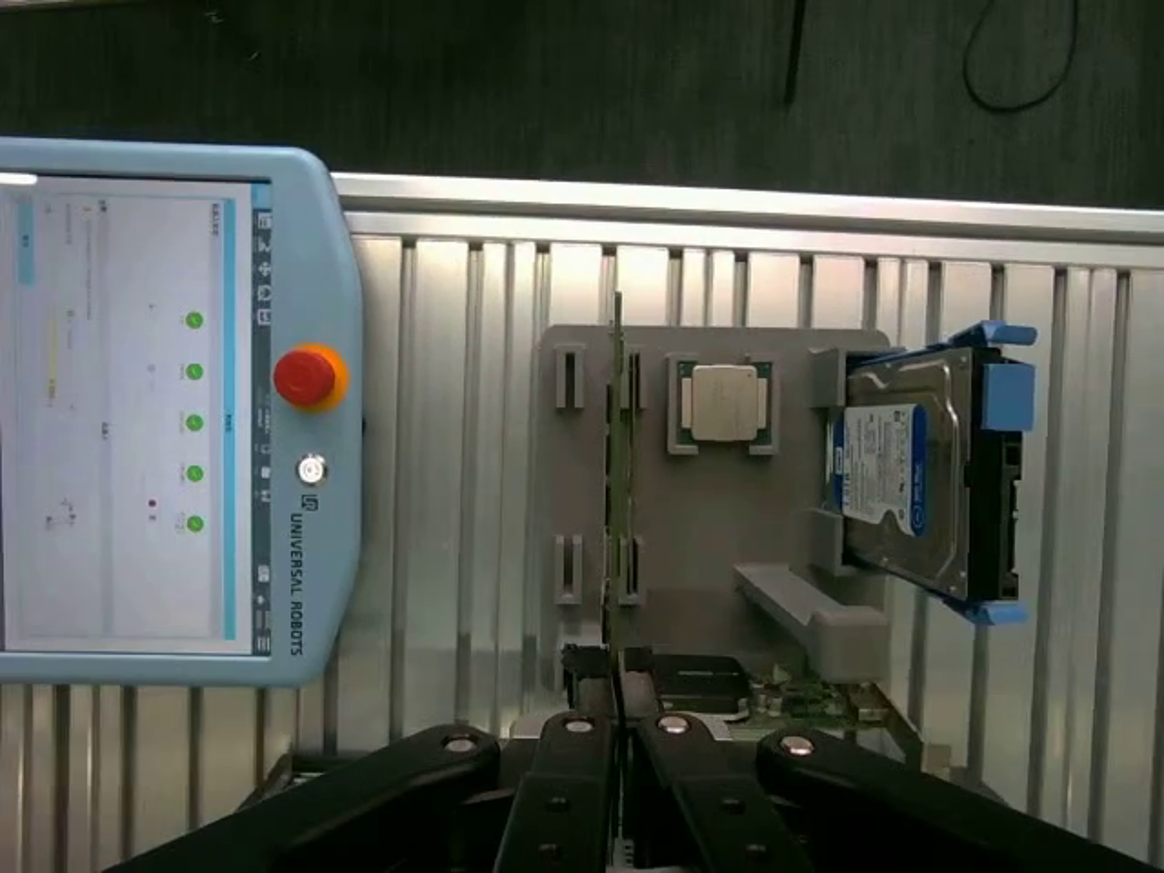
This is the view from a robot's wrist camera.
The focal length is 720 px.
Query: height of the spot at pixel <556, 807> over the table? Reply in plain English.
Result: It's 347 millimeters up.
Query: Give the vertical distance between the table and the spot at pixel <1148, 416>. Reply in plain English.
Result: Its height is 0 millimeters.
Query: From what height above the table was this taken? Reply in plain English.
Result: The camera is at 430 millimeters.
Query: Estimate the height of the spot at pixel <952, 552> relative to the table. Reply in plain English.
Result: Its height is 147 millimeters.
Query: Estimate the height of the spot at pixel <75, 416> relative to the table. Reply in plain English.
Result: Its height is 32 millimeters.
